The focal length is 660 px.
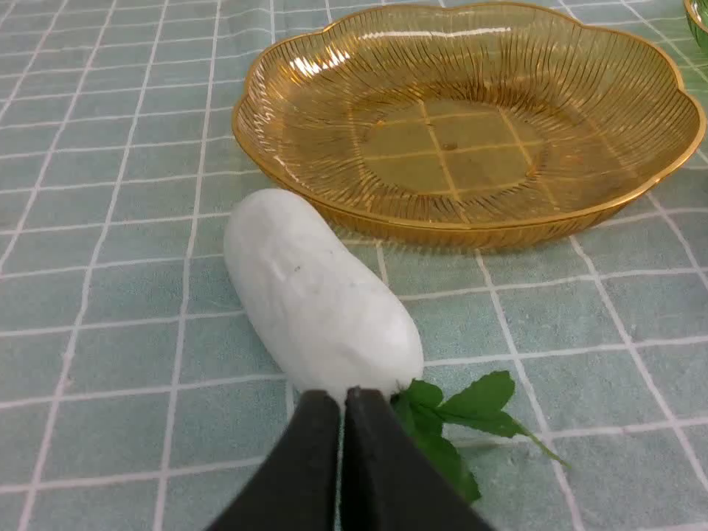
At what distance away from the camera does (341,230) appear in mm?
339

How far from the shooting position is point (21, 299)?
1.027 ft

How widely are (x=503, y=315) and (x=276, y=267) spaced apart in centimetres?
10.6

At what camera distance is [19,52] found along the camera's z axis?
0.526 metres

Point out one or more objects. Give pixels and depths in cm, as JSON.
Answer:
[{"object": "amber plate", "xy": [479, 234], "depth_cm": 29.4}, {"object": "table", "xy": [36, 295], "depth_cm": 31.4}, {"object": "white radish", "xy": [316, 295], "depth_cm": 23.7}]

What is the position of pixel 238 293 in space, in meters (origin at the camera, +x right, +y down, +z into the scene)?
(-0.047, 0.012, 0.269)

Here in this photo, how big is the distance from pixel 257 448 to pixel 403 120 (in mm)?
243

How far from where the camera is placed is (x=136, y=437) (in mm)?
254

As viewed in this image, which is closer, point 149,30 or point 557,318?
point 557,318

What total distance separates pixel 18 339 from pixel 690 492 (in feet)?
0.903

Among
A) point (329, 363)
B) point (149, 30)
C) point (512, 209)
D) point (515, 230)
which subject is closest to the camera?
point (329, 363)

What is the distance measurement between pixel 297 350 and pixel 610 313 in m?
0.143

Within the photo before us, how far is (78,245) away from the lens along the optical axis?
0.341m

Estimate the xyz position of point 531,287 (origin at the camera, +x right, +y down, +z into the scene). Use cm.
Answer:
(8.1, 1.0, 30.7)

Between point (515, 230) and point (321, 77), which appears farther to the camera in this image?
point (321, 77)

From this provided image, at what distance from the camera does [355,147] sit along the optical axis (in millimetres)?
400

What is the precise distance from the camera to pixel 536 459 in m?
0.241

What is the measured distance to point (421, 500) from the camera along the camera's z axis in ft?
0.262
